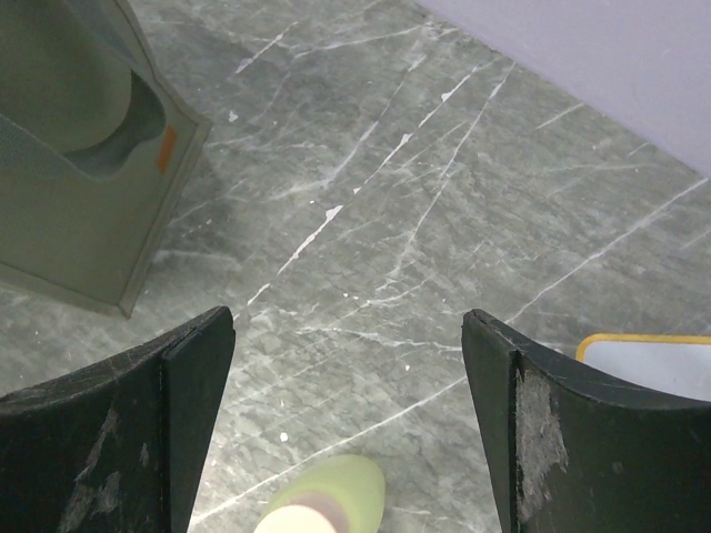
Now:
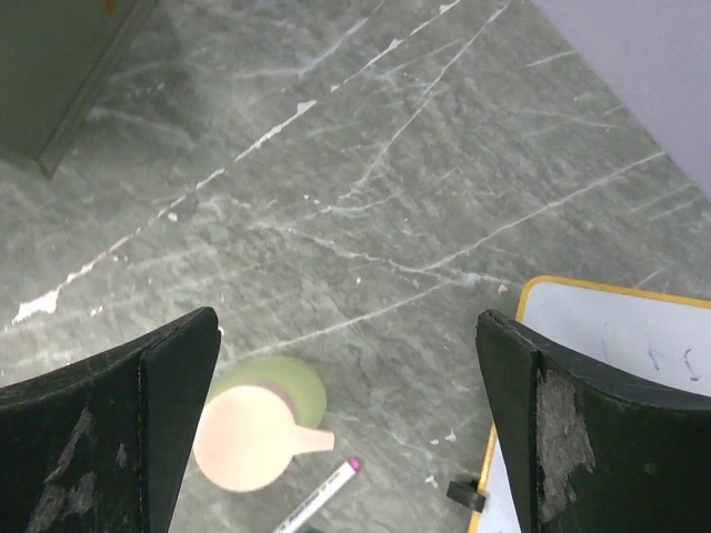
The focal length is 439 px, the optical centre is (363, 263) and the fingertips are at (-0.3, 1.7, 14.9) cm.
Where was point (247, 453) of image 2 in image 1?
out of view
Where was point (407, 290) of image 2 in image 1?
[457, 370]
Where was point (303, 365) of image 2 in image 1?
[366, 462]
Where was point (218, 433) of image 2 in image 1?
out of view
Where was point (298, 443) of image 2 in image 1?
out of view
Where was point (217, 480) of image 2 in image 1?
out of view
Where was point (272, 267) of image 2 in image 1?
[324, 367]
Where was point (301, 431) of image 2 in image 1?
out of view
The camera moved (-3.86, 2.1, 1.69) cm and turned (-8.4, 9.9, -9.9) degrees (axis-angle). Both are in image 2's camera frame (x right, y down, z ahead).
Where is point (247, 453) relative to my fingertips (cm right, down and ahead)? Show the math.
Same point in image 1: out of view, so can't triangulate
Depth by eye ≈ 20.2 cm
Right of the camera = (x − centre x) × depth ÷ focal length = (247 − 363) × 20.2 ÷ 439 = -5.3 cm
Down from the camera = (y − centre y) × depth ÷ focal length = (453 − 263) × 20.2 ÷ 439 = 8.7 cm
Offset = (right, down, depth) − fingertips = (-5.3, 8.7, 20.2) − (-0.3, 1.7, 14.9) = (-5.0, 7.0, 5.3) cm
If I closed now, would that point be between the fingertips? no
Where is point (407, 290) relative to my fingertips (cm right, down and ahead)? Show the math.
Same point in image 1: (457, 370)
Lens distortion: small
With the camera's turn undone = (457, 370) rotated by (8.4, -9.9, 9.9) degrees = (365, 310)
Shift in x = 365 − 407 = -42 px
Pixels from centre = 365 − 363 = 2 px
Depth = (focal length × move right − pixels from centre × move ahead) ÷ shift = (439 × (-3.86) − 2 × 1.69) ÷ (-42) = (-1694.54 − 3.38) ÷ (-42) = -1697.92 ÷ (-42) = 40.4 cm
Right of the camera = (x − centre x) × depth ÷ focal length = (407 − 363) × 40.4 ÷ 439 = 4.0 cm
Down from the camera = (y − centre y) × depth ÷ focal length = (290 − 263) × 40.4 ÷ 439 = 2.5 cm
Offset = (right, down, depth) − fingertips = (4.0, 2.5, 40.4) − (-0.3, 1.7, 14.9) = (4.3, 0.8, 25.5) cm
If I closed now, would that point be between the fingertips? no
